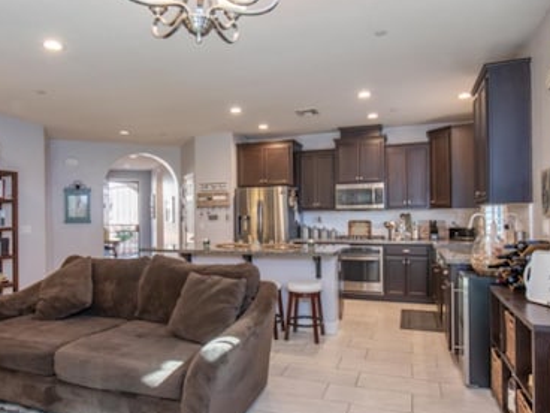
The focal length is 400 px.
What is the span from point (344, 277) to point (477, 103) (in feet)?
10.8

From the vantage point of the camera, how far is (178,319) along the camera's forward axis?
2.66m

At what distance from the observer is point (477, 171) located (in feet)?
12.5

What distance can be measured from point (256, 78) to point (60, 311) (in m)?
2.79

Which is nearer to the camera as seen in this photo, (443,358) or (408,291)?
(443,358)

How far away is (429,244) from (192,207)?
398 centimetres

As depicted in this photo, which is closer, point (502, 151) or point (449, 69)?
point (502, 151)

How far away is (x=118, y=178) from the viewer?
35.0 feet

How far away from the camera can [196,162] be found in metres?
6.90

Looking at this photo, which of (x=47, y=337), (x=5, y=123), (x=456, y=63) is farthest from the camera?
(x=5, y=123)

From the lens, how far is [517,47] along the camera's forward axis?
11.3 feet

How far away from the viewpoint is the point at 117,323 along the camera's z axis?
9.83 feet

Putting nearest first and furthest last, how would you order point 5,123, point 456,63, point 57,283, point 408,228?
point 57,283 < point 456,63 < point 5,123 < point 408,228

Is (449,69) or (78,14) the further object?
(449,69)

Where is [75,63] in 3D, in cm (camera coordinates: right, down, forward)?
(-180, -128, 357)

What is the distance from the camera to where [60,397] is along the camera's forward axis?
242 cm

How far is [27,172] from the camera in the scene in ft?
18.6

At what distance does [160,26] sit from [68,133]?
4.47 metres

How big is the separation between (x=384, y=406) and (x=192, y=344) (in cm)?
136

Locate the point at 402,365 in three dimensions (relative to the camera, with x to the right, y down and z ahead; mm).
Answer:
(1080, 1358, 3440)

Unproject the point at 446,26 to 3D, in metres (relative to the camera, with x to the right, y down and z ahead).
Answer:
(1.25, -1.32, 3.04)

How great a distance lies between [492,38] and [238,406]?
330 cm

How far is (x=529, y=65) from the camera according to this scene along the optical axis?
3.29 metres
